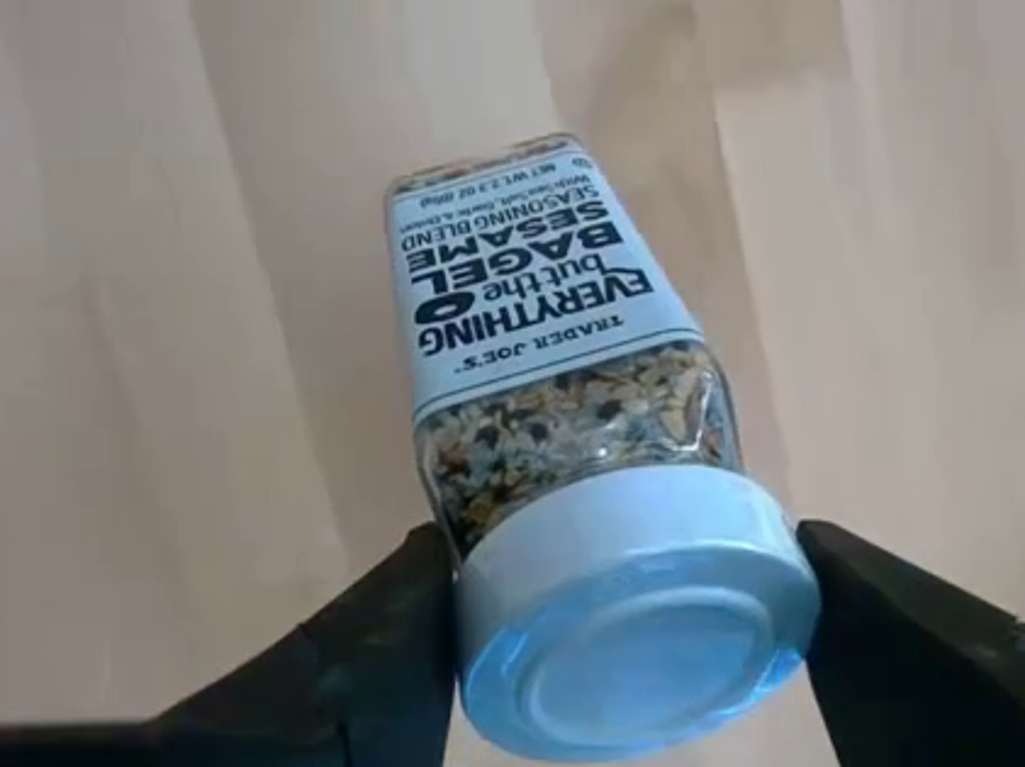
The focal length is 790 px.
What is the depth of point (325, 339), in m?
0.229
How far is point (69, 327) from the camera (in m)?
0.219
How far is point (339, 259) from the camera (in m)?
0.228
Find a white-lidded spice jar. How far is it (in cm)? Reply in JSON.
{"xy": [636, 588], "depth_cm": 7.9}
